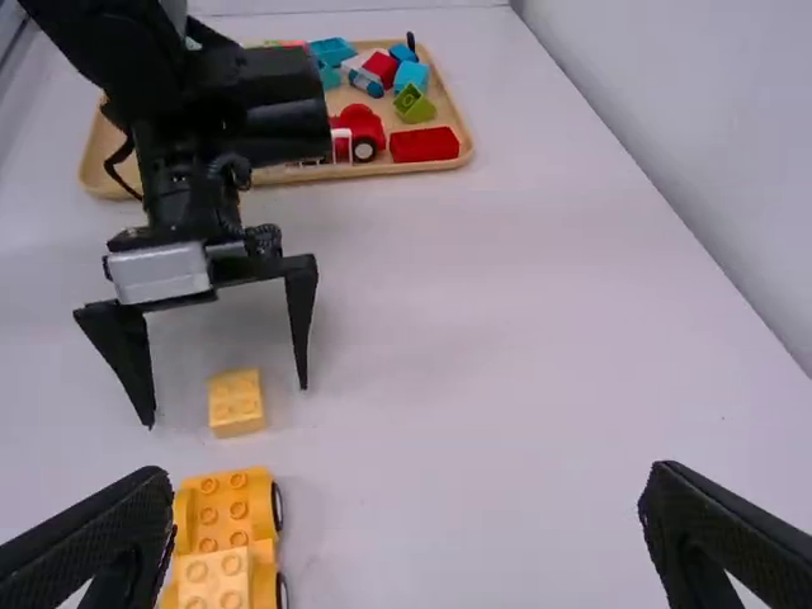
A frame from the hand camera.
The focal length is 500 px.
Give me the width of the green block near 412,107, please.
0.040 m
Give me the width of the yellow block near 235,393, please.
0.032 m
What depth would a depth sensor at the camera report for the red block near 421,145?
0.489 m
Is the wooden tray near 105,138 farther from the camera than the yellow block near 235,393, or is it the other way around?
The wooden tray
